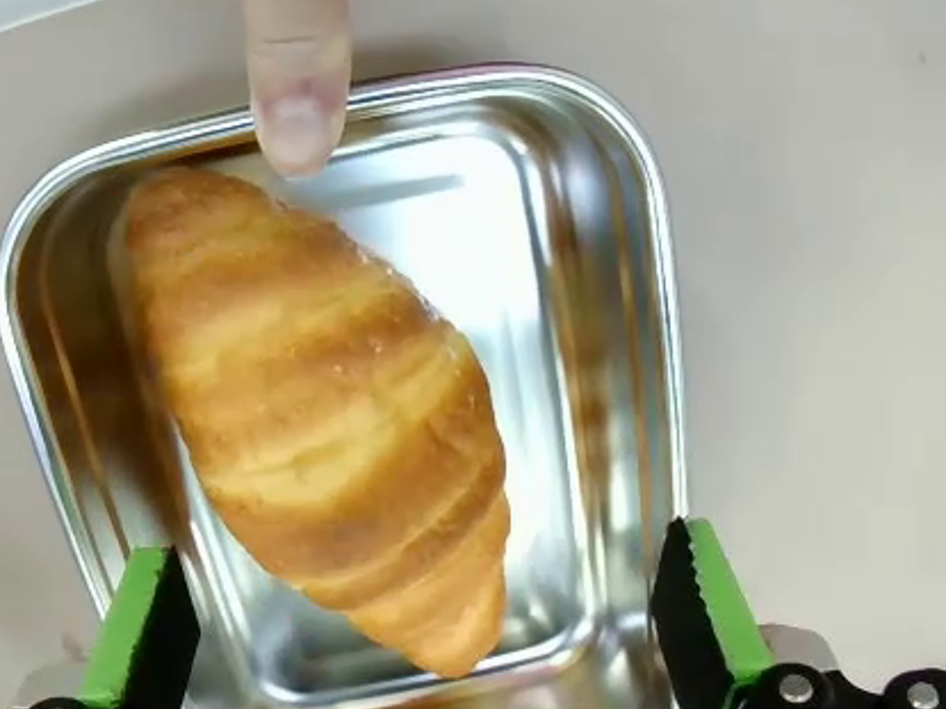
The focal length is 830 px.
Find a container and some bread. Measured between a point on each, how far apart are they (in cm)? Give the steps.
Container: pixel (634, 235), depth ≈ 15.6 cm
Bread: pixel (313, 416), depth ≈ 16.5 cm
Difference in the image plane ≈ 7.3 cm
Depth difference = 16.5 − 15.6 = 0.9 cm
Total distance = √(difference in the image plane² + depth difference²) = √(7.3² + 0.9²) = 7.4 cm
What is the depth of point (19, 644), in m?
0.233
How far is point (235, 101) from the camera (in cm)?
18.9
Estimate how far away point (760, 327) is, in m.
0.212
